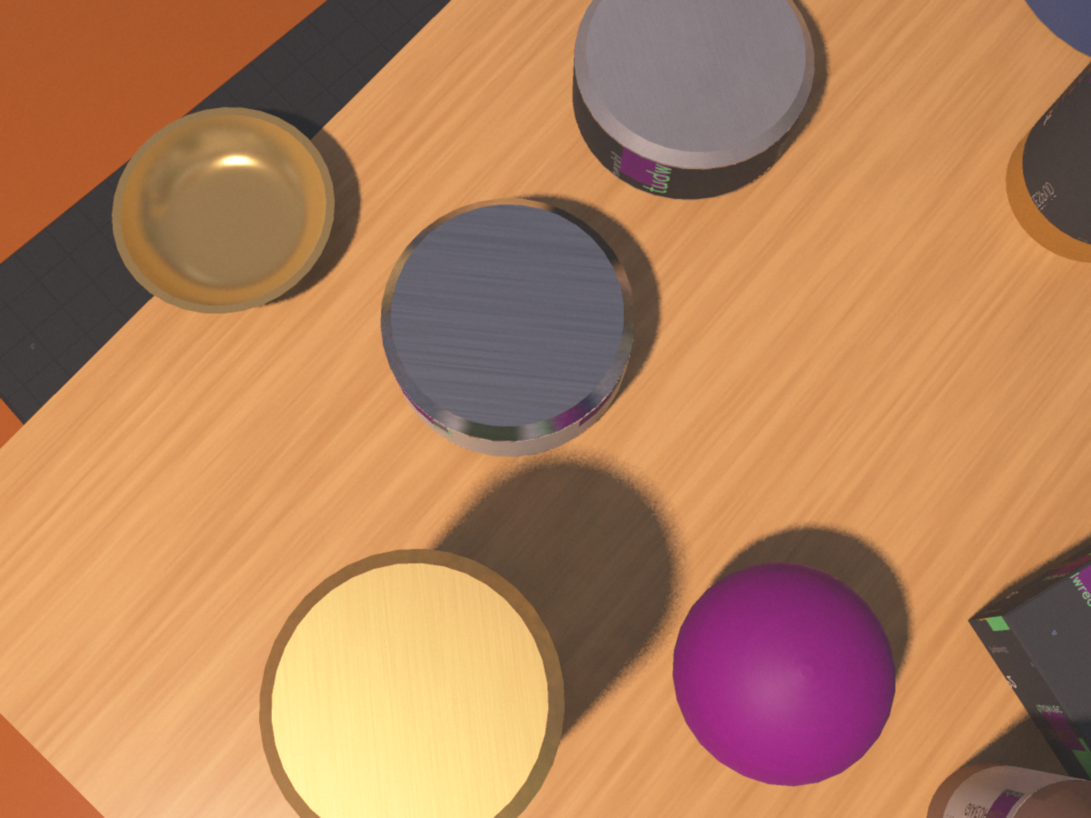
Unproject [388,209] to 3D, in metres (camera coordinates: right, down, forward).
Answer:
(-0.058, -0.074, 0.413)

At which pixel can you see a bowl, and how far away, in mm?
(223, 210), 409 mm

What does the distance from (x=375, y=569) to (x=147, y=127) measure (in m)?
1.057

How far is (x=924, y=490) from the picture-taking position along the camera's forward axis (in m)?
0.389

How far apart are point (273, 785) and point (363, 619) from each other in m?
0.128

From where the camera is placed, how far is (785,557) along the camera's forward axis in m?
0.384

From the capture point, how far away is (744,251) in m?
0.410

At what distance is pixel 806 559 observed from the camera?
38.4cm

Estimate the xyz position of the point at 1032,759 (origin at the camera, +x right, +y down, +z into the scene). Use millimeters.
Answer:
(161, 116, 368)

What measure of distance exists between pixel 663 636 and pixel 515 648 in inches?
4.72

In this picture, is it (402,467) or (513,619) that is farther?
(402,467)

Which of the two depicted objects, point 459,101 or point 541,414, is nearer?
point 541,414

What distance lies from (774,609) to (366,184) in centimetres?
21.6

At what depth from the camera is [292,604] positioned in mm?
379

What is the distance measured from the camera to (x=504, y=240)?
0.373 m

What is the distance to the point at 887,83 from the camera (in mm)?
426

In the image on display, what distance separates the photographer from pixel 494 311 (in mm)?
367

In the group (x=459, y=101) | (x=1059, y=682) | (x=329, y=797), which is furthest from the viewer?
(x=459, y=101)
